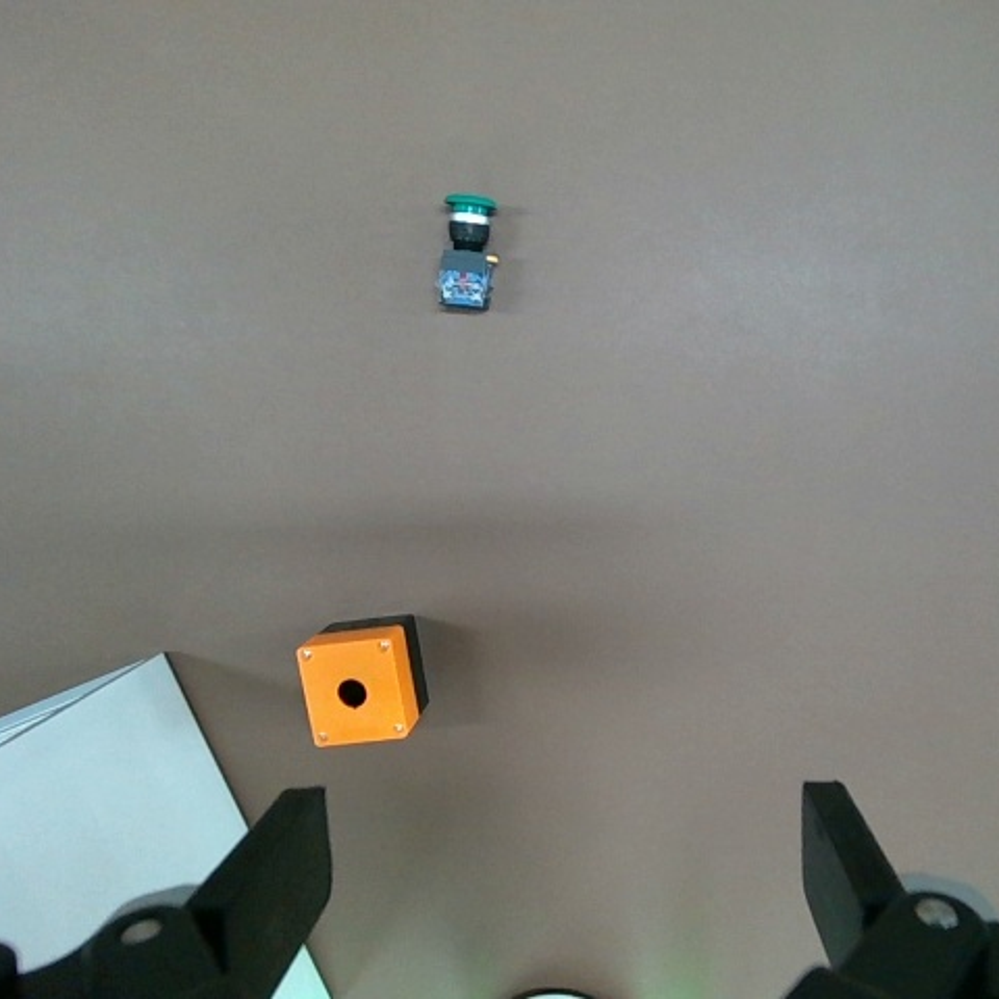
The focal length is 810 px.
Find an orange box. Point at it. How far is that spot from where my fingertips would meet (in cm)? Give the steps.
Where the fingertips would meet: at (565, 796), depth ≈ 16.4 cm
Orange box: at (361, 671), depth ≈ 58.8 cm
Ahead = object depth − fingertip depth = 58.8 − 16.4 = 42.4 cm
Right of the fingertips ≈ -17.8 cm
Down from the fingertips ≈ 6.4 cm
Straight-line distance = √(ahead² + right² + down²) = √(42.4² + (-17.8)² + 6.4²) = 46.4 cm
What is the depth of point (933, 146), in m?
0.580
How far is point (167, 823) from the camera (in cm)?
58.4
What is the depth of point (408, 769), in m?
0.668
